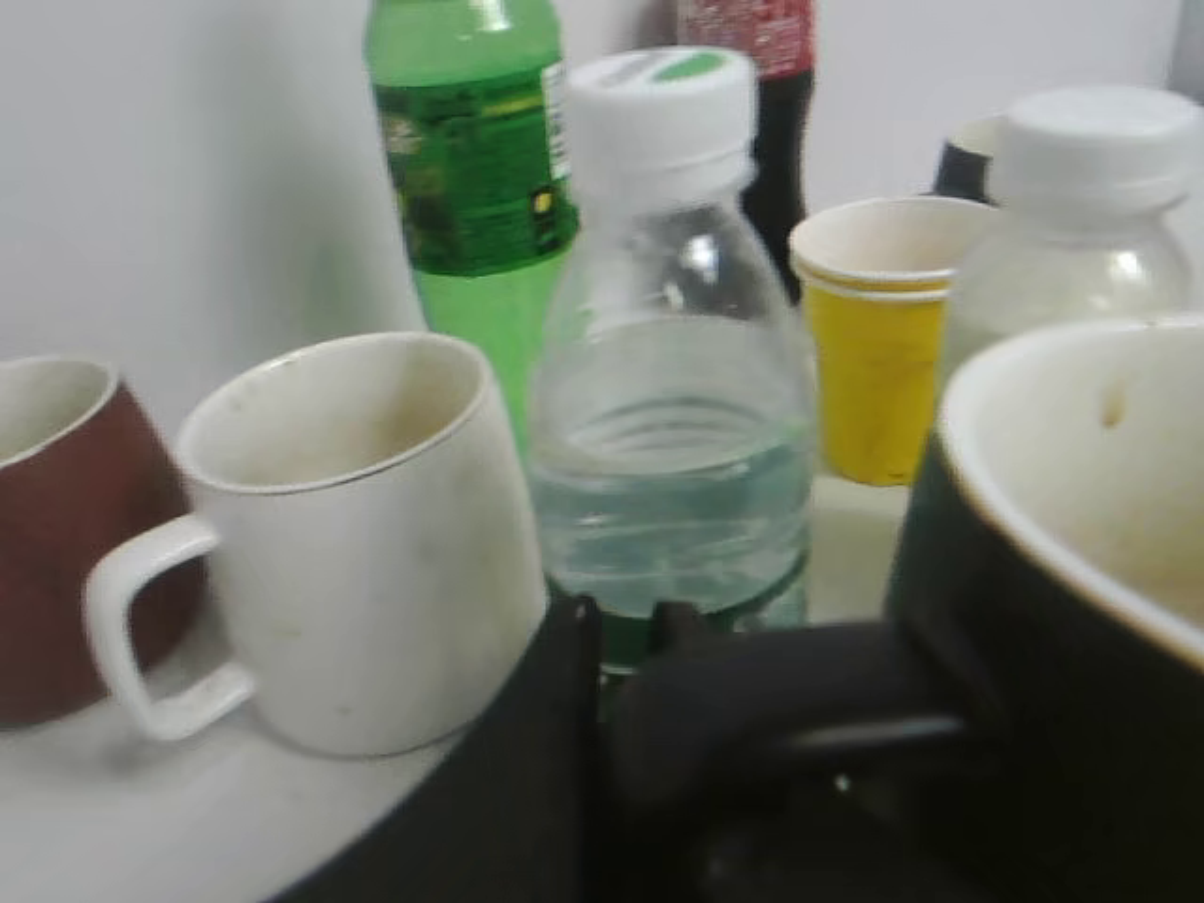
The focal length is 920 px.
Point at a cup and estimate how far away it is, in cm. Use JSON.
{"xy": [362, 525], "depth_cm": 21.4}
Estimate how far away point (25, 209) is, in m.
0.32
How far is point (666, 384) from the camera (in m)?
0.16
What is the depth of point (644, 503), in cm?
16.5
